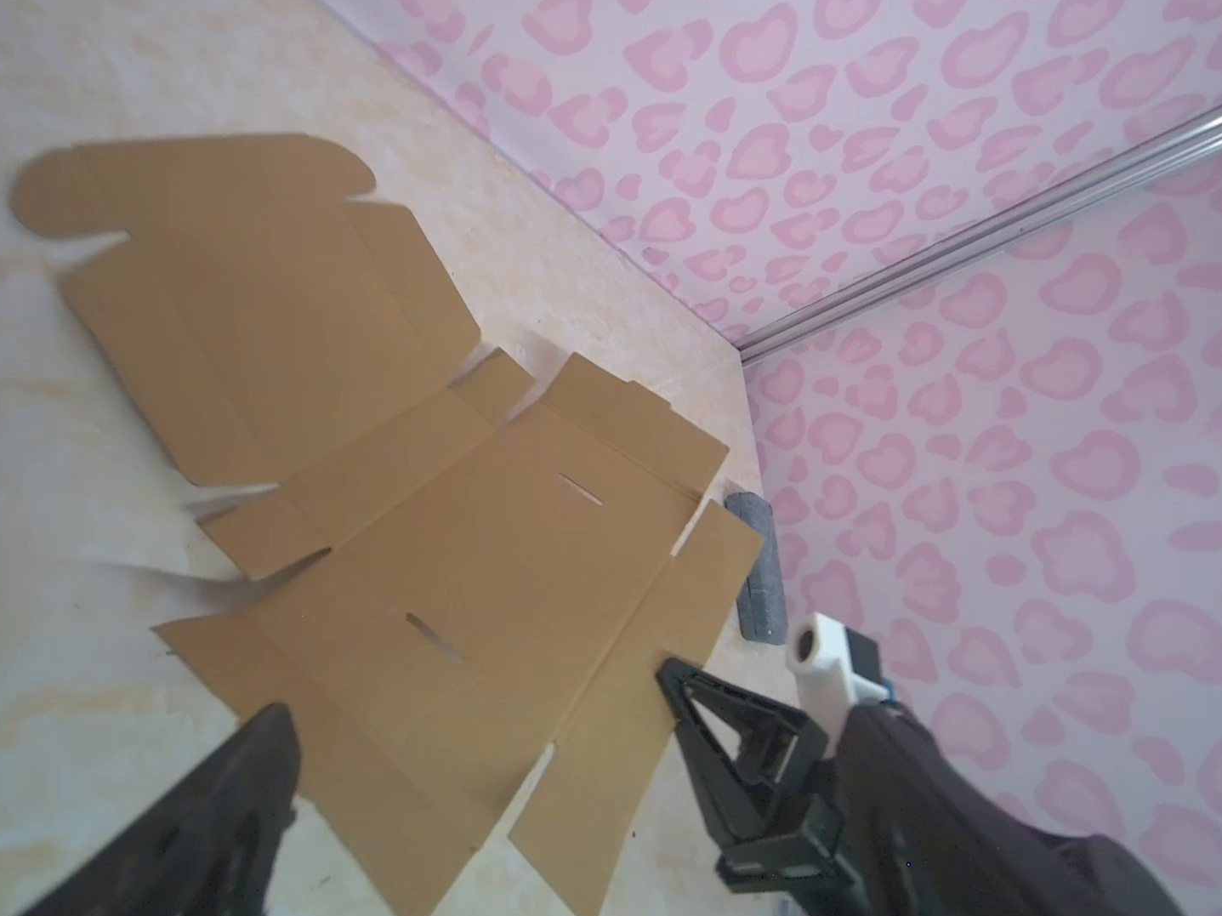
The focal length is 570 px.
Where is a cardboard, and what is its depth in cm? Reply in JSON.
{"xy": [494, 608], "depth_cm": 31.2}
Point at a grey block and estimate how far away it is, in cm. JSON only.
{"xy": [760, 605], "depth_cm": 64.1}
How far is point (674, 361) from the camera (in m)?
0.74
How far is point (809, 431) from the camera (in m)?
0.85
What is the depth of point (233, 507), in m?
0.31
